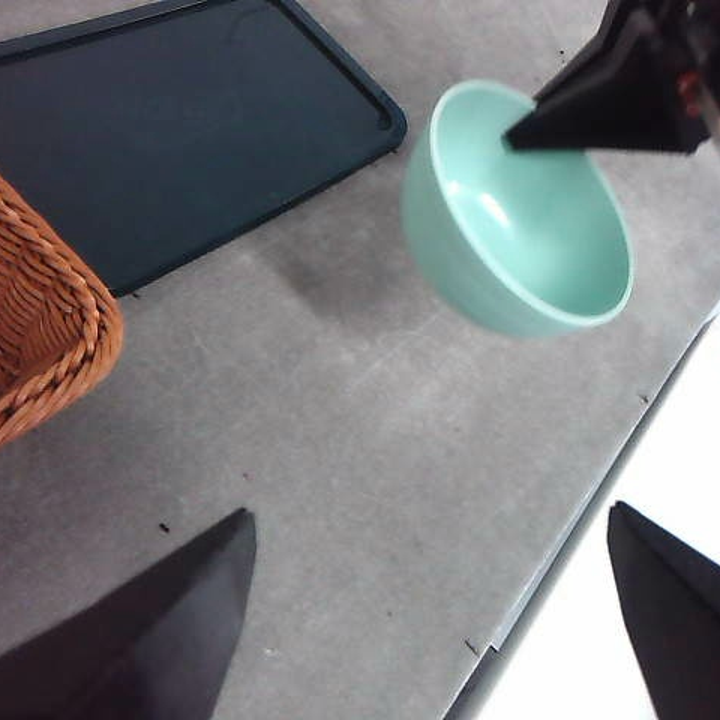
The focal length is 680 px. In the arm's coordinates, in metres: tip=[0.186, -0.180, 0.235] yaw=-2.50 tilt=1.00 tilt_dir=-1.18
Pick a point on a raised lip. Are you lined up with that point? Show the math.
Raised lip: pixel (392, 126)
Going straight down, the gripper lands at: (257, 697)
Error right in the picture ≈ 0.041 m
Error up in the picture ≈ 0.365 m
Picture right, in the arm's axes = (cos(yaw), sin(yaw)) = (cos(-2.50), sin(-2.50)) = (-0.801, -0.598)
Picture up, in the arm's axes = (-sin(yaw), cos(yaw)) = (0.598, -0.801)
Move = error right × picture right + error up × picture up = 0.041 × (-0.801, -0.598) + 0.365 × (0.598, -0.801) = (0.185, -0.317) m
Target = tip + move = (0.186, -0.180) + (0.185, -0.317) = (0.371, -0.497) m
Distance to move = √(0.185² + (-0.317)²) = 0.367 m
Lined up (within 0.02 m)? 0.367 ≥ 0.02, so no
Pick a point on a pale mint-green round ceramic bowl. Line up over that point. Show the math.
Pale mint-green round ceramic bowl: pixel (519, 210)
Going straight down, the gripper lands at: (257, 697)
Error right in the picture ≈ 0.093 m
Error up in the picture ≈ 0.228 m
Picture right, in the arm's axes = (cos(yaw), sin(yaw)) = (cos(-2.50), sin(-2.50)) = (-0.801, -0.598)
Picture up, in the arm's axes = (-sin(yaw), cos(yaw)) = (0.598, -0.801)
Move = error right × picture right + error up × picture up = 0.093 × (-0.801, -0.598) + 0.228 × (0.598, -0.801) = (0.062, -0.238) m
Target = tip + move = (0.186, -0.180) + (0.062, -0.238) = (0.248, -0.418) m
Distance to move = √(0.062² + (-0.238)²) = 0.246 m
Lined up before the move (within 0.02 m)? 0.246 ≥ 0.02, so no
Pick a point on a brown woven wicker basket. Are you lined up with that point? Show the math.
Brown woven wicker basket: pixel (20, 330)
Going straight down, the gripper lands at: (257, 697)
Error right in the picture ≈ -0.125 m
Error up in the picture ≈ 0.132 m
Picture right, in the arm's axes = (cos(yaw), sin(yaw)) = (cos(-2.50), sin(-2.50)) = (-0.801, -0.598)
Picture up, in the arm's axes = (-sin(yaw), cos(yaw)) = (0.598, -0.801)
Move = error right × picture right + error up × picture up = -0.125 × (-0.801, -0.598) + 0.132 × (0.598, -0.801) = (0.179, -0.031) m
Target = tip + move = (0.186, -0.180) + (0.179, -0.031) = (0.365, -0.211) m
Distance to move = √(0.179² + (-0.031)²) = 0.182 m
Lined up (within 0.02 m)? 0.182 ≥ 0.02, so no
